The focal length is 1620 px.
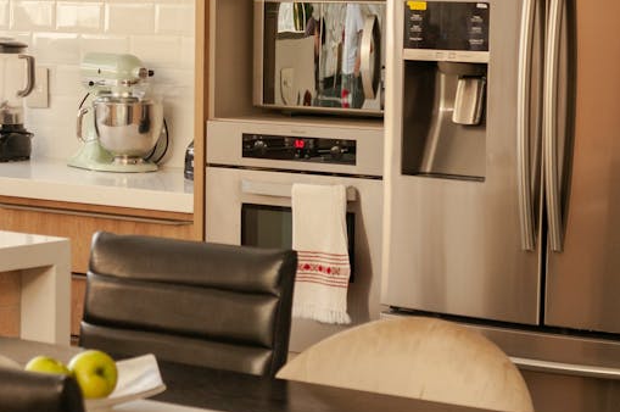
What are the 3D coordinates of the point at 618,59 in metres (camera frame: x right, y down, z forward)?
(0.73, -0.35, 3.92)

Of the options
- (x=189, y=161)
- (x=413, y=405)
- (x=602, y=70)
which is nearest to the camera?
(x=413, y=405)

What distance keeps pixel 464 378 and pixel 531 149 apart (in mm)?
1487

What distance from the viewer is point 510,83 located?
13.2ft

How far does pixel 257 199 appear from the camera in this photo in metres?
4.49

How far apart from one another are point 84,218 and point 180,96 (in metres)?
0.69

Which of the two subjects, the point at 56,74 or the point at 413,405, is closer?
the point at 413,405

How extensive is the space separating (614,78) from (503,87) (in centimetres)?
27

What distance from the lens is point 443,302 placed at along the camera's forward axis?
4183mm

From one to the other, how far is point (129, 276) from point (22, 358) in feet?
1.22

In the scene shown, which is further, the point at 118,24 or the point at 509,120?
the point at 118,24

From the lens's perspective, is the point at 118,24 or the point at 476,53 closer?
the point at 476,53

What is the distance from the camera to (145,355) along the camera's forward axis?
2.70 meters

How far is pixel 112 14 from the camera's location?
5.40 metres

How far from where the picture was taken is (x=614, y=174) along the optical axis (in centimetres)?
395

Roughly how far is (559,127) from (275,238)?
94 centimetres

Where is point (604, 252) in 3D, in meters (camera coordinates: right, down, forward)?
(0.70, 0.11, 3.98)

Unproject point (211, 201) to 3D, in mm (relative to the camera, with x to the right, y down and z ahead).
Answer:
(-277, -12, 4561)

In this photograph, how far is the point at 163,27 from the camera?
529 cm

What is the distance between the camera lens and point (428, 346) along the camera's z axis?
8.71 feet

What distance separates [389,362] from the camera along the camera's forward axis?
268 centimetres

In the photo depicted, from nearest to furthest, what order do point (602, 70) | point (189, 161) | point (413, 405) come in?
1. point (413, 405)
2. point (602, 70)
3. point (189, 161)

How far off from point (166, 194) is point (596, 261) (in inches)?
49.8
